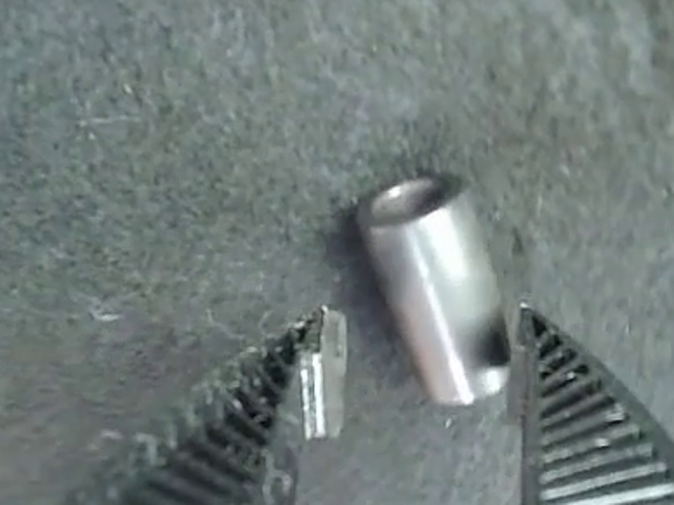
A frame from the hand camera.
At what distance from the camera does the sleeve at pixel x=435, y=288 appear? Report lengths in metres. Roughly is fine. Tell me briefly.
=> About 0.12 metres.
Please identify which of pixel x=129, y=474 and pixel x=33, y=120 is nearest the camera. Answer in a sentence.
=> Pixel x=129, y=474 is nearer the lens.
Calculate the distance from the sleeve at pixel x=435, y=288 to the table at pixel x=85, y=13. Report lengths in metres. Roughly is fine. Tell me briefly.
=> About 0.07 metres.
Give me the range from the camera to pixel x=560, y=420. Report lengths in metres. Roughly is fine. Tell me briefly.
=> About 0.10 metres.
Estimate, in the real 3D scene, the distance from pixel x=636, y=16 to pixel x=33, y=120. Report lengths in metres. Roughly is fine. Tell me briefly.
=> Around 0.10 metres.
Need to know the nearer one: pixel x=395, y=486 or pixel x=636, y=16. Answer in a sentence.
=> I'd say pixel x=636, y=16.
